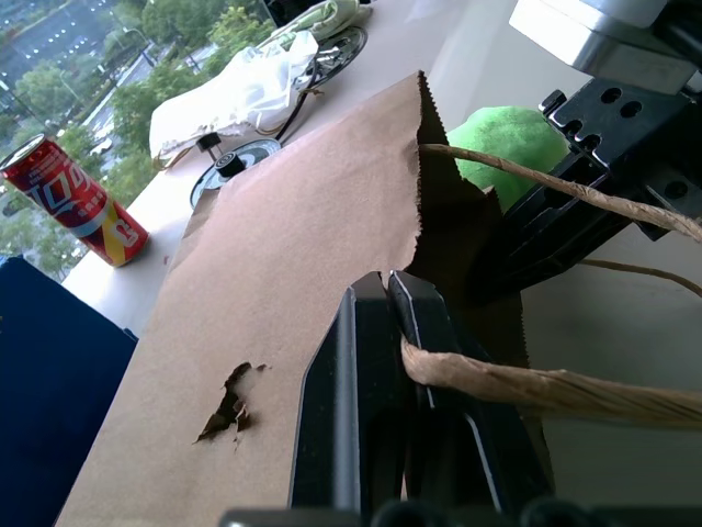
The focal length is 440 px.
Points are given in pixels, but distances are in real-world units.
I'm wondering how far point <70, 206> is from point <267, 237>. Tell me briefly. roughly 14.2 inches
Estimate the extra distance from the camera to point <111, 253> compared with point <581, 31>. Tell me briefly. Looks like 14.5 inches.
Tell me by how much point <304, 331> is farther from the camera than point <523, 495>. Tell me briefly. Estimated 3.0 inches.
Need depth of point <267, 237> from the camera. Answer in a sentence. The camera is 7.2 inches from point <267, 237>.
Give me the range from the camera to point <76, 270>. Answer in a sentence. The camera is 22.0 inches from point <76, 270>.
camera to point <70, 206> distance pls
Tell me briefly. Looks like 17.3 inches.
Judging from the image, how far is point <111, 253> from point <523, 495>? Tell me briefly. Close to 20.3 inches.
